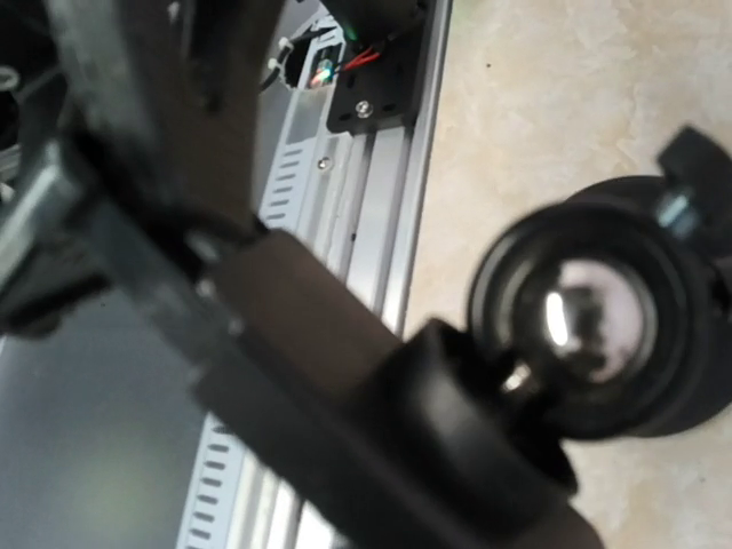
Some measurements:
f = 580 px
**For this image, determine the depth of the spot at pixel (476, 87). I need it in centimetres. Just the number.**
36.6

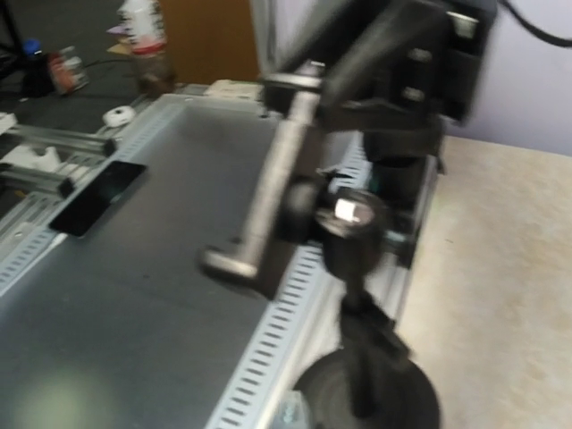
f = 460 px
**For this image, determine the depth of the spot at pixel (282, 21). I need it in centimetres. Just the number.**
71.2

